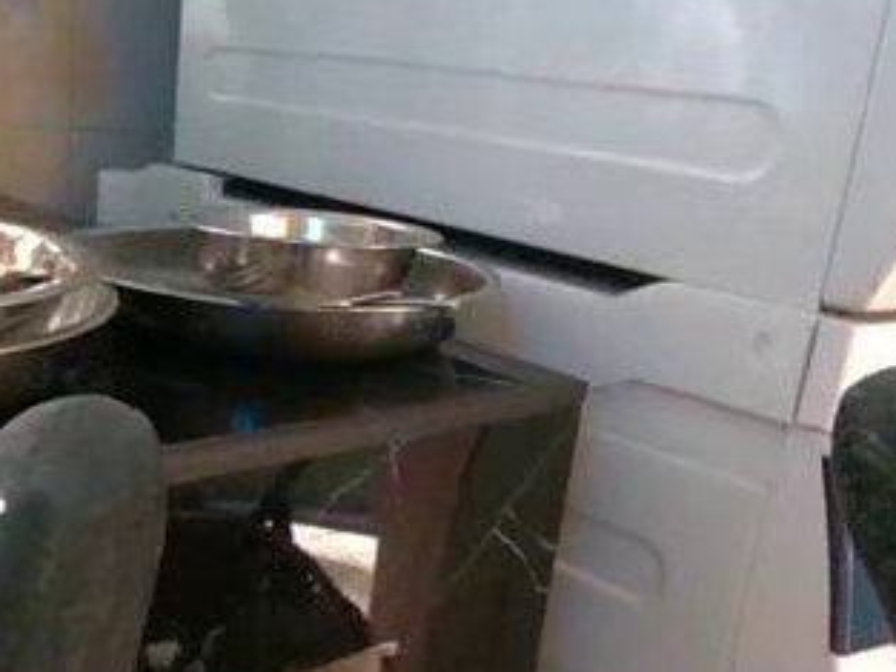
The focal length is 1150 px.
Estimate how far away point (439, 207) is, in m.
0.579
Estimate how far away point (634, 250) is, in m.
0.495
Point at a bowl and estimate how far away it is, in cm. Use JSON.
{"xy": [281, 253], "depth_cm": 48.7}
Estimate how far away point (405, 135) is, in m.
0.593
